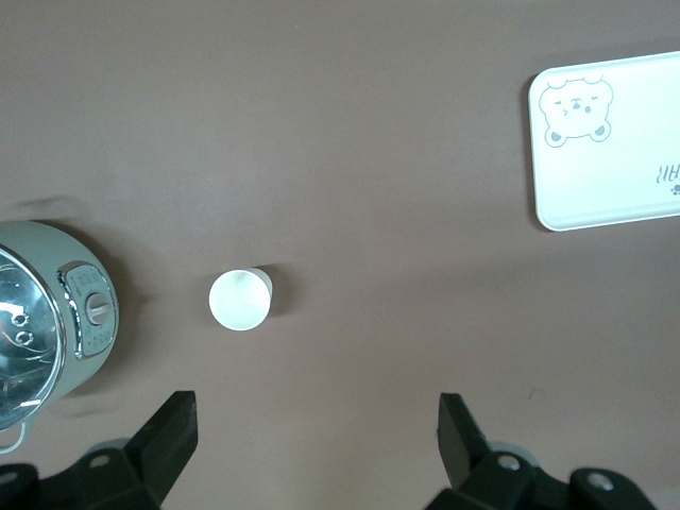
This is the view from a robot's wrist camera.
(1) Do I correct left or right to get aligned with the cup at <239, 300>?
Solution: left
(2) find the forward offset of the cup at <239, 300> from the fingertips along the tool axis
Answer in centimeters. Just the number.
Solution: 34.5
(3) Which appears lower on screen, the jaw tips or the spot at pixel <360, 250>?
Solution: the jaw tips
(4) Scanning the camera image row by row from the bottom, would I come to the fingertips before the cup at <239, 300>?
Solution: yes
